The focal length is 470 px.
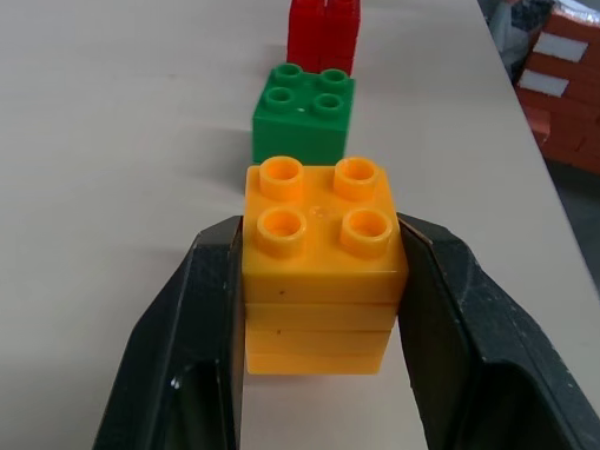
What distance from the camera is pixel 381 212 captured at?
0.090m

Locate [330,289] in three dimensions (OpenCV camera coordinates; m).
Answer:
(0.006, 0.012, 0.088)

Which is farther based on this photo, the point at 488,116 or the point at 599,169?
the point at 599,169

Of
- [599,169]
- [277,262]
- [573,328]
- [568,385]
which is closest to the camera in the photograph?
[568,385]

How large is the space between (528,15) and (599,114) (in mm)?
293

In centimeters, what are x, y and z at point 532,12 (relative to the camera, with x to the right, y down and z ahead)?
(53.7, -49.4, 107.5)

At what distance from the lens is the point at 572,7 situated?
103.2cm

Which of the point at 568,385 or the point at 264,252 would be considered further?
the point at 264,252

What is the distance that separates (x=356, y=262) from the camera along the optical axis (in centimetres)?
8.7

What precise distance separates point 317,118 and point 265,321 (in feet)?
0.245

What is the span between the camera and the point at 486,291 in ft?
0.234

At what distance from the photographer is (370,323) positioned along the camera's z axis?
0.097 meters

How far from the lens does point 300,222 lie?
8.7cm

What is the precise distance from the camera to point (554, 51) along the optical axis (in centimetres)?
106.9

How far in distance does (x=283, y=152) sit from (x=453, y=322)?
96mm

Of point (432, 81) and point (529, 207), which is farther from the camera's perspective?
point (432, 81)

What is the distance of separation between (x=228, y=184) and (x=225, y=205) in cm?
1.1

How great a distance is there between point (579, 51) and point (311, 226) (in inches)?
47.57

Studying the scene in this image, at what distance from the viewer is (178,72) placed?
216 millimetres

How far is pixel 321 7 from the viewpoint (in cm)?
19.3

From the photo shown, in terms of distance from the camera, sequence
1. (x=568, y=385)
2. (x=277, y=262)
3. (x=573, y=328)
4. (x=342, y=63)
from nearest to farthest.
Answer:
(x=568, y=385) < (x=277, y=262) < (x=573, y=328) < (x=342, y=63)

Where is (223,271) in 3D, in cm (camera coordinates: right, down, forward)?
(-1.2, 0.8, 7.6)

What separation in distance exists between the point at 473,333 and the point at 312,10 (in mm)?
163
